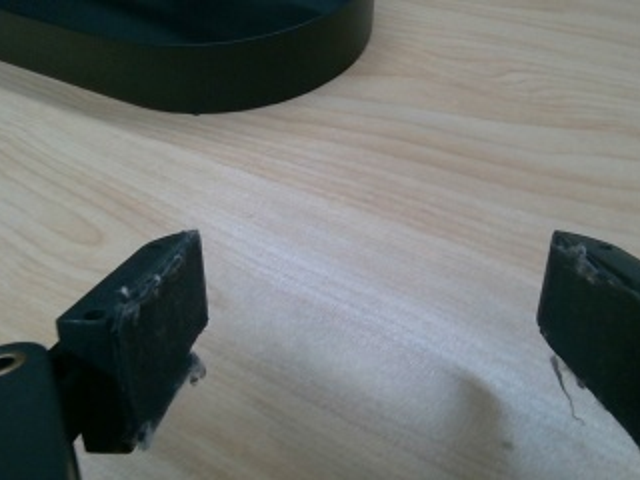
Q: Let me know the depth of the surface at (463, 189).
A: The picture puts the surface at (463, 189) at a depth of 0.155 meters.
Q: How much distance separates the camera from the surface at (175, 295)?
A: Along the camera's viewing axis, the surface at (175, 295) is 0.083 meters out.
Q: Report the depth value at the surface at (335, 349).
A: The picture puts the surface at (335, 349) at a depth of 0.121 meters.
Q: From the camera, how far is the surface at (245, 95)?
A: Looking through the camera, the surface at (245, 95) is about 0.177 meters away.
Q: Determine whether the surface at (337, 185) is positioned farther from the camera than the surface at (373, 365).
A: yep
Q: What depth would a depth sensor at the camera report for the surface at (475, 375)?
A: Seen from the camera, the surface at (475, 375) lies at a depth of 0.115 meters.
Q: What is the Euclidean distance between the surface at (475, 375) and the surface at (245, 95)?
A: The estimated distance from the surface at (245, 95) to the surface at (475, 375) is 0.135 meters.
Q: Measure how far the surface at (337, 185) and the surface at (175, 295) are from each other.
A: The actual distance between the surface at (337, 185) and the surface at (175, 295) is close to 0.087 meters.
